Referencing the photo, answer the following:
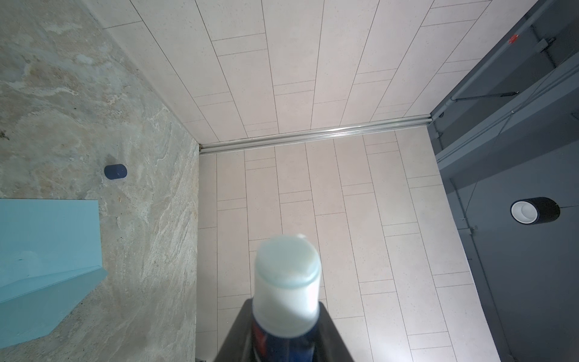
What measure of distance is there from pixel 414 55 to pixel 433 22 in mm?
81

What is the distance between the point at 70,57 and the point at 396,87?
82.3cm

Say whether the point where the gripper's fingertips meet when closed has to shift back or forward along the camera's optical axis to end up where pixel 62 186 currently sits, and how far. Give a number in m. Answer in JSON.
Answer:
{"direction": "forward", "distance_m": 0.209}

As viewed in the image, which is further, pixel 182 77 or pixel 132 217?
pixel 182 77

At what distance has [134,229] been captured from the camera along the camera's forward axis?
43.3 centimetres

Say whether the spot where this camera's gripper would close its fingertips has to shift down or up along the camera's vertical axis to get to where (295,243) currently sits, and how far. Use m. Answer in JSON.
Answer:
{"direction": "up", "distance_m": 0.034}

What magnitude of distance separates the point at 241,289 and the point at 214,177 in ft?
1.382

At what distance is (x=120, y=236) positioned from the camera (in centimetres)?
39.4

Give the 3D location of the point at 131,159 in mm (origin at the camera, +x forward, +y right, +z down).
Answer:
(444, -326, -70)

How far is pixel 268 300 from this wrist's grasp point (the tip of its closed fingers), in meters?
0.035

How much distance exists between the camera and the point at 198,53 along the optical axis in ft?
1.667

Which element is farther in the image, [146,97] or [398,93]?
[398,93]

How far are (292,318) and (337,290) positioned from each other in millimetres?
733

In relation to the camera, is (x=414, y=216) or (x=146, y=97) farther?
(x=414, y=216)

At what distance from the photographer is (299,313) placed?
0.066 m

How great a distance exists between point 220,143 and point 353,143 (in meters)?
0.563

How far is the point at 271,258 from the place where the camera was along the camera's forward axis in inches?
2.60

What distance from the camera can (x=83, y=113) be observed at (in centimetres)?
34.8

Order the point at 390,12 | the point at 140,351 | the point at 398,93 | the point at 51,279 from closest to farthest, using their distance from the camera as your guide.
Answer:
the point at 51,279
the point at 140,351
the point at 390,12
the point at 398,93

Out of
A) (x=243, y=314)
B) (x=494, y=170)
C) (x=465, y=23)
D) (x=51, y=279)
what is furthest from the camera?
(x=494, y=170)

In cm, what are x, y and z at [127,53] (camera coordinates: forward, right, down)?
(48.4, -36.3, -31.3)

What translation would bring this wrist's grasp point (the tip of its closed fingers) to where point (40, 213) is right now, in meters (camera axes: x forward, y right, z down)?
(0.178, -0.322, -0.026)

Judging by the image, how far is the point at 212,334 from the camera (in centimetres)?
69.2

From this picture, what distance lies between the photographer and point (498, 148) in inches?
91.72

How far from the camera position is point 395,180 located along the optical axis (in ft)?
2.633

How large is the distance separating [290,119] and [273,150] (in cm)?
14.7

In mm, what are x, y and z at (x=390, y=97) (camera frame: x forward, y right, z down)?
(716, 395, -317)
